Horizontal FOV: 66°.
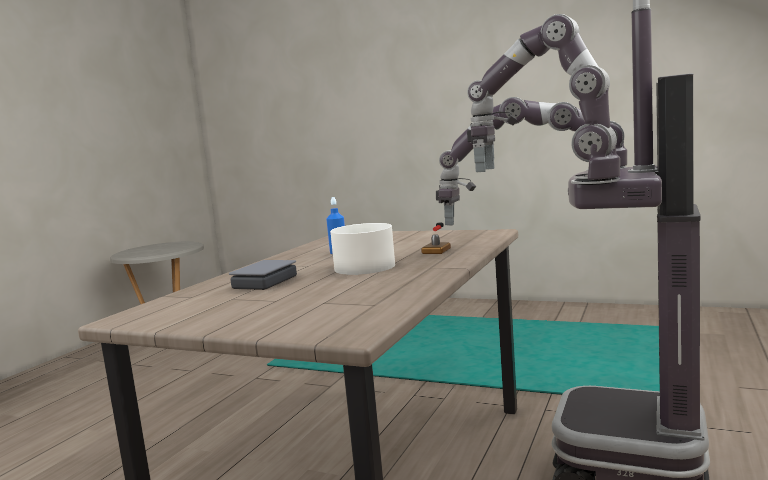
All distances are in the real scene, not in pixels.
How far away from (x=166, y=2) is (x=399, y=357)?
3.39 meters

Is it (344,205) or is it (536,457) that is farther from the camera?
(344,205)

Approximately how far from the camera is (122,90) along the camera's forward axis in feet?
14.06

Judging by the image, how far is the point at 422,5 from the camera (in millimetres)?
4039

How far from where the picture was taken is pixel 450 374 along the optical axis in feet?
9.68

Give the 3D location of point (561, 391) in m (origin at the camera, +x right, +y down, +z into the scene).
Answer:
(0.790, 0.674, 2.657)

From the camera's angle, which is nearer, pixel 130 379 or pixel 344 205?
pixel 130 379

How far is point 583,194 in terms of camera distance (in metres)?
1.66

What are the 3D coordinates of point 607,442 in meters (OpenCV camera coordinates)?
(0.670, 0.607, 1.790)

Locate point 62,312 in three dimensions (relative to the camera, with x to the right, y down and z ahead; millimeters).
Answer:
(-2070, 467, 3845)

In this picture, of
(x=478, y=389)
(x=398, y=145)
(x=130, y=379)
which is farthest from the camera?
(x=398, y=145)

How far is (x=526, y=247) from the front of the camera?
4058mm

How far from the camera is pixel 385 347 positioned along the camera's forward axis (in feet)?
4.15

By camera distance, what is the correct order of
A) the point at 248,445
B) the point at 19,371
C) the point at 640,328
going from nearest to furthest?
the point at 248,445 → the point at 640,328 → the point at 19,371

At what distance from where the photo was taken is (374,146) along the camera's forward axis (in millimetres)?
4385

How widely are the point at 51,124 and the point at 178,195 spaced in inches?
45.43

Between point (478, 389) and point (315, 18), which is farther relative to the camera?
point (315, 18)

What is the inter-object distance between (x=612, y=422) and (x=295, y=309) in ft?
3.57

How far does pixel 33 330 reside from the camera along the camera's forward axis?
3667mm

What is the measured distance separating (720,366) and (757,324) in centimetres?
69.9

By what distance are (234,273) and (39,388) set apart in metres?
2.21

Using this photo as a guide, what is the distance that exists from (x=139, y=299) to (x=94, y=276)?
0.35m

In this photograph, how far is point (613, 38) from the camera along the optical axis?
11.794 feet
